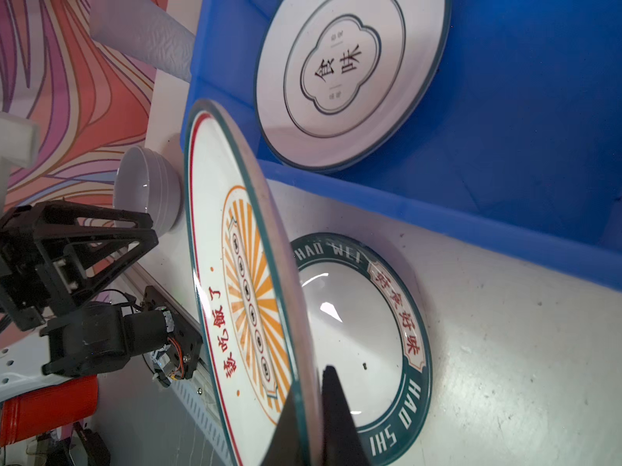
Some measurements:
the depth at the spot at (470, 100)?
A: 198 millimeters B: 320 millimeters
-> A
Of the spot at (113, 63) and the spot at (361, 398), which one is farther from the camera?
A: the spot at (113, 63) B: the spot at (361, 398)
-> A
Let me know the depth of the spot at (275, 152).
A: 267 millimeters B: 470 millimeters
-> A
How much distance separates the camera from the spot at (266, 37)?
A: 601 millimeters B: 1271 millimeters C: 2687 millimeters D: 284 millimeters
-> D
